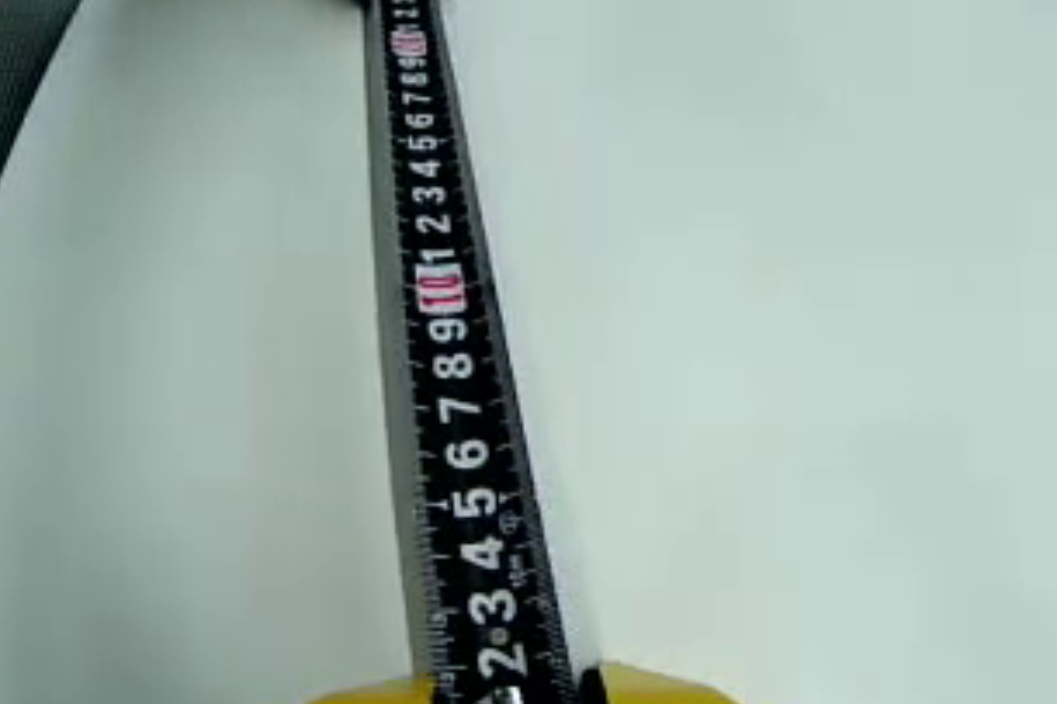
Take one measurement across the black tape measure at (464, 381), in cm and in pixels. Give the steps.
Physical size ≈ 2.2 cm
Endpoints: (398, 395), (506, 373)
Size in the image = √((506 − 398)² + (395 − 373)²) = 110 px
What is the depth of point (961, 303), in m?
0.166
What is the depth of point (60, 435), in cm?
16.0
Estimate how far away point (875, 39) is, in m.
0.231
